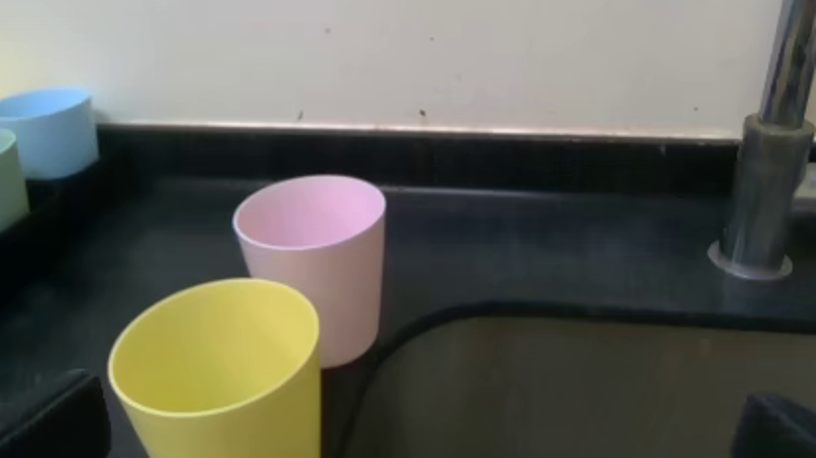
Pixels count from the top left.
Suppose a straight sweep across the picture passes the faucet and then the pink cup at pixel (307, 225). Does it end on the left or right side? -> left
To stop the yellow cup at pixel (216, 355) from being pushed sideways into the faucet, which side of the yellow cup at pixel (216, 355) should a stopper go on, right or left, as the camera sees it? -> right
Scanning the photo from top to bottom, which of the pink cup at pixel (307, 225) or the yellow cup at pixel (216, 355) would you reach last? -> the yellow cup
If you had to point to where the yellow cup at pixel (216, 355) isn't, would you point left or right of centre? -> right
